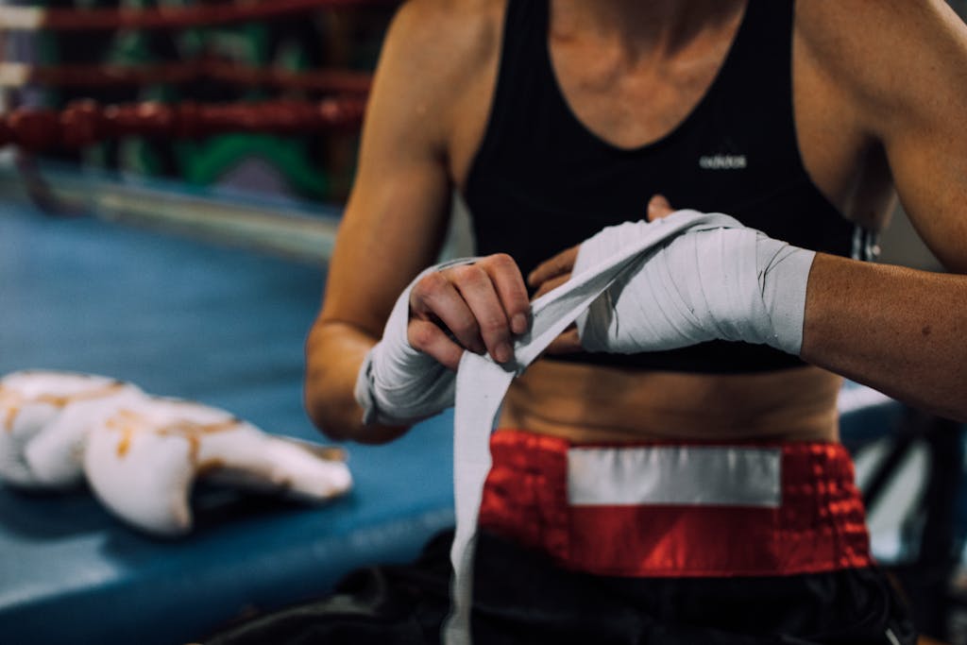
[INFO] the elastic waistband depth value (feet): 4.1
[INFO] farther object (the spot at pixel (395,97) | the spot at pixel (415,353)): spot at pixel (395,97)
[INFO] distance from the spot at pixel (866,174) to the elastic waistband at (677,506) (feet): 1.0
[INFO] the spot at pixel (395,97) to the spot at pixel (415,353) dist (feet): 1.2
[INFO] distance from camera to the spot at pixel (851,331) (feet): 3.6
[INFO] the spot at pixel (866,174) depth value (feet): 4.1
